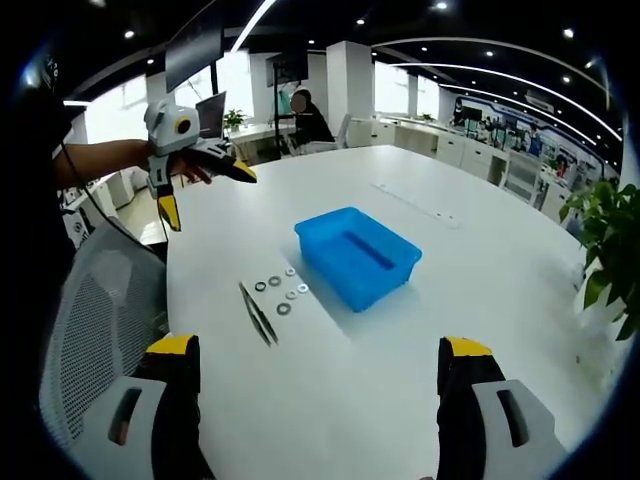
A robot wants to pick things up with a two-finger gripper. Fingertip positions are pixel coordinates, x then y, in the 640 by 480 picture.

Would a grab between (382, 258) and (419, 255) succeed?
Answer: Yes

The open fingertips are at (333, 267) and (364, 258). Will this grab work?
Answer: No

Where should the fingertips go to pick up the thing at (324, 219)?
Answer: [[303, 269], [335, 259]]

